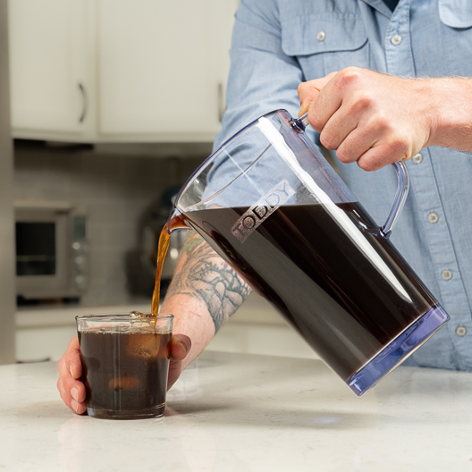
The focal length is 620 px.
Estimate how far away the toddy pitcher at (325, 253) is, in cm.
57.4
